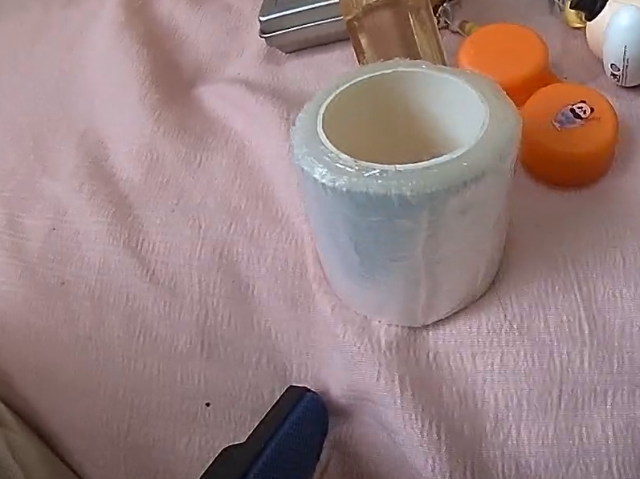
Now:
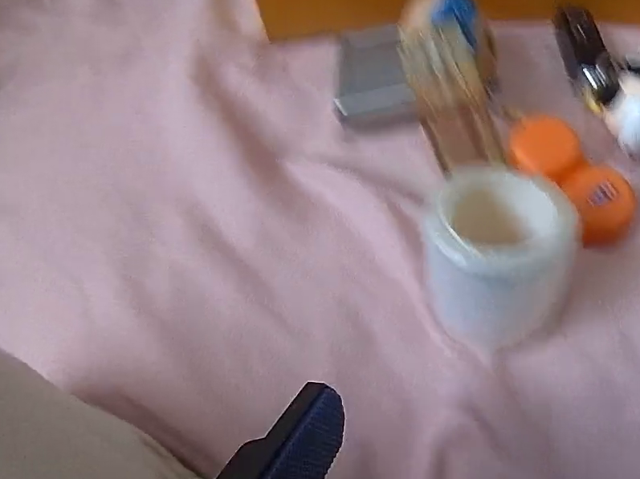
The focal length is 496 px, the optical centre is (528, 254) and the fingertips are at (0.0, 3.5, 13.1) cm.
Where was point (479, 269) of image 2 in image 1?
[355, 189]
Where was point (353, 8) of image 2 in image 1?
out of view
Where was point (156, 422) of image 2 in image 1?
[10, 386]
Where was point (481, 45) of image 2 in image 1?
out of view
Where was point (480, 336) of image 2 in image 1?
[375, 299]
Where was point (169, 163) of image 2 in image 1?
[80, 92]
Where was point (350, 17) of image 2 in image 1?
out of view
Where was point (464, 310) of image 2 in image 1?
[345, 256]
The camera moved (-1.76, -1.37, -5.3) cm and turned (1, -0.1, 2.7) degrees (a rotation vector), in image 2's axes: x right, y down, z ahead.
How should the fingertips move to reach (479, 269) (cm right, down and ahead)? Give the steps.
Same point in image 1: (355, 189)
Lens distortion: small
Corrected for the turn = (355, 189) rotated by (-1, 0.1, -2.7) degrees = (354, 206)
Parallax in x = 354 - 479 = -125 px
Pixels from centre = 354 - 528 = -174 px
Depth = (focal length * move right - pixels from centre * move ahead) / parallax = (496 * (-1.76) - (-174) * (-5.3)) / (-125) = (-872.96 - 922.2) / (-125) = -1795.16 / (-125) = 14.4 cm
Right of the camera = (x - centre x) * depth / focal length = (479 - 528) * 14.4 / 496 = -1.4 cm
Down from the camera = (y - centre y) * depth / focal length = (269 - 254) * 14.4 / 496 = 0.4 cm
Offset = (right, down, depth) - fingertips = (-1.4, 0.4, 14.4) - (0.0, 3.5, 13.1) = (-1.4, -3.1, 1.3) cm
Between the fingers? no
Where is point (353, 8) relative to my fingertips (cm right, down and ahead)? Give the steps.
Same point in image 1: out of view, so can't triangulate
Depth by eye: about 22.5 cm
Right of the camera: about -9.1 cm
Down from the camera: about -12.9 cm
Offset = (right, down, depth) - fingertips = (-9.1, -12.9, 22.5) - (0.0, 3.5, 13.1) = (-9.1, -16.4, 9.4) cm
Between the fingers? no
